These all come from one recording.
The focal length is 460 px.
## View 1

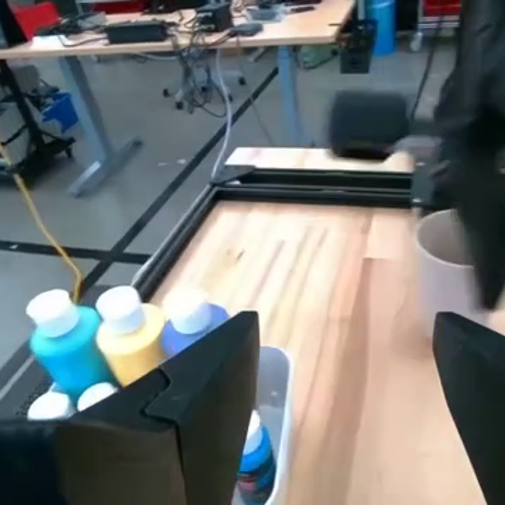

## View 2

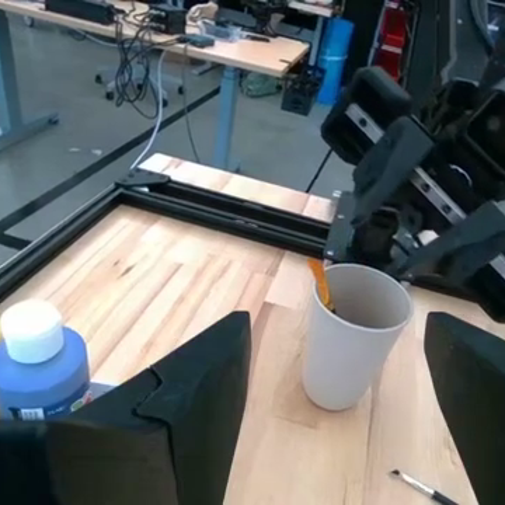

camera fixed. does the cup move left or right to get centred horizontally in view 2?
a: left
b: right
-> a
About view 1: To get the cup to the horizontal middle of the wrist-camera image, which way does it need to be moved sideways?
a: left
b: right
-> a
